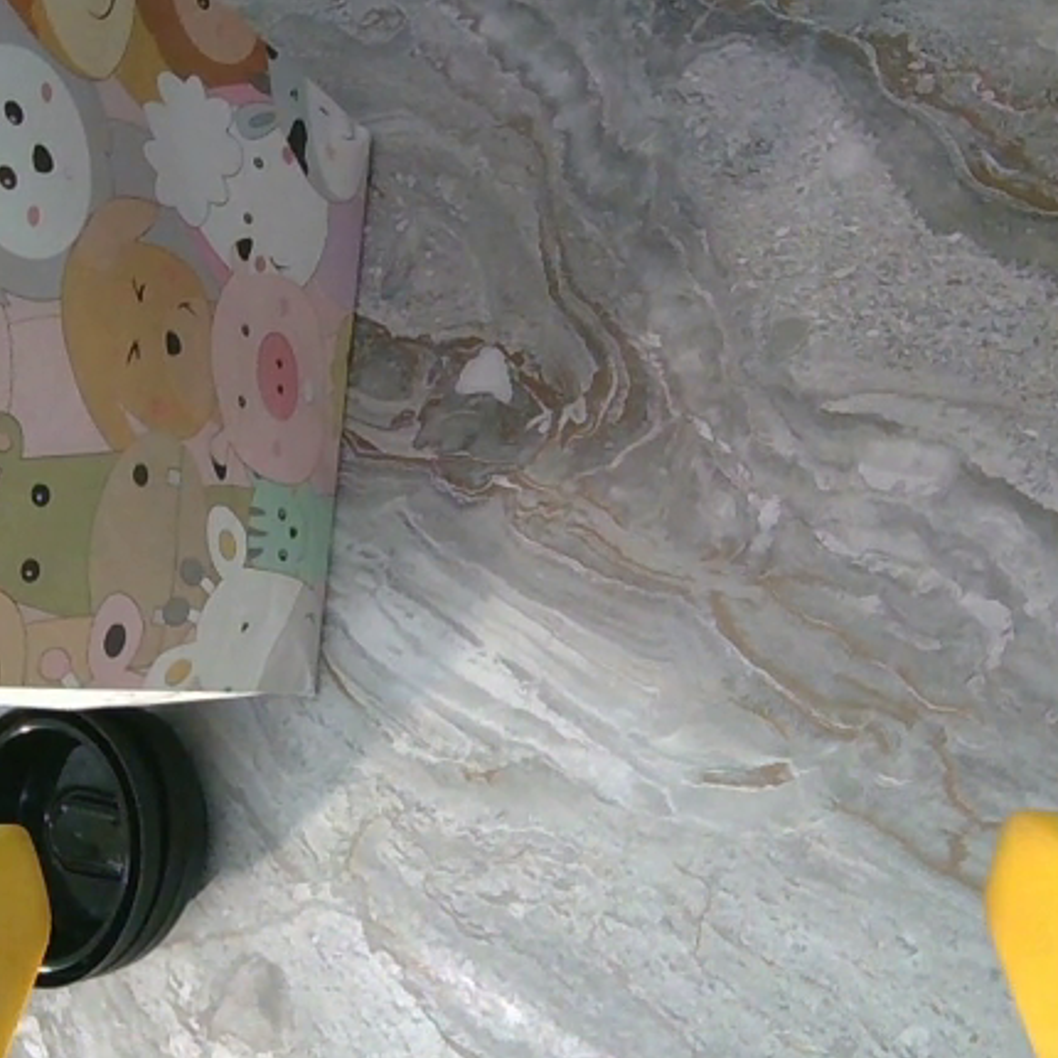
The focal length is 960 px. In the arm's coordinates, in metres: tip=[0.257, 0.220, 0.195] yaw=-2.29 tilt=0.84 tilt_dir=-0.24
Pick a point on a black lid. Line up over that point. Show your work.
Black lid: pixel (97, 783)
Spot straight below the gripper: (836, 806)
Offset right in the picture ~ -0.237 m
Offset up in the picture ~ 0.009 m
Picture right, in the arm's axes = (cos(yaw), sin(yaw)) = (cos(-2.29), sin(-2.29)) = (-0.659, -0.752)
Picture up, in the arm's axes = (-sin(yaw), cos(yaw)) = (0.752, -0.659)
Move = offset right * picture right + offset up * picture up = -0.237 * (-0.659, -0.752) + 0.009 * (0.752, -0.659) = (0.163, 0.172) m
Target = tip + move = (0.257, 0.220) + (0.163, 0.172) = (0.420, 0.392) m
Distance to move = sqrt(0.163**2 + 0.172**2) = 0.237 m
Already lined up (within 0.02 m)? 0.237 >= 0.02, so no
